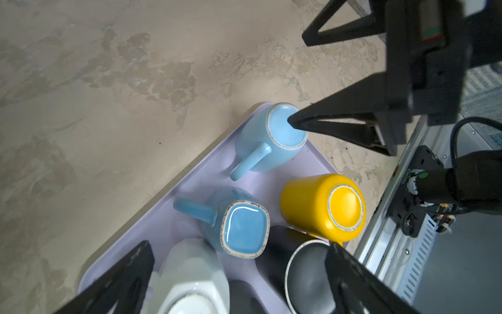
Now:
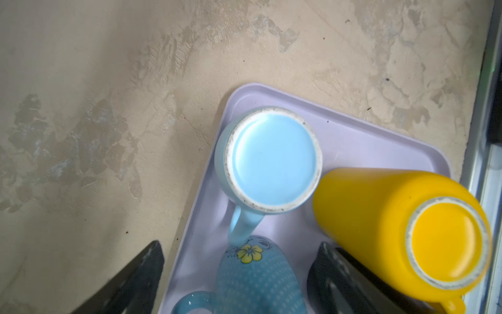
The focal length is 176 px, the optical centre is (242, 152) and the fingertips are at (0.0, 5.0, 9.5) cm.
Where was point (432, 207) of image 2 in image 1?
[338, 188]
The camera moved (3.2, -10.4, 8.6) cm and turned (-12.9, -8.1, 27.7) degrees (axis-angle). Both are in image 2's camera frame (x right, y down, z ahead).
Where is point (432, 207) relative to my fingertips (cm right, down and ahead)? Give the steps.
Match in image 1: (338, 188)
Lens distortion: small
With the camera's turn undone = (338, 188) rotated by (12.9, 8.1, -27.7) degrees = (370, 91)
Shift in y = 91 - 207 = -116 px
Pixels from centre = 91 - 152 = -61 px
Depth = (focal length · move down - pixels from centre · move ahead) / shift = (176 · (-10.4) - (-61) · 8.6) / (-116) = (-1830.4 - (-524.6)) / (-116) = -1305.8 / (-116) = 11.3 cm
Right of the camera ≈ 12.2 cm
Down from the camera ≈ 3.3 cm
Offset = (right, down, depth) - fingertips = (12.2, 3.3, 11.3) - (0.0, 5.0, 9.5) = (12.2, -1.7, 1.8) cm
Between the fingers? no
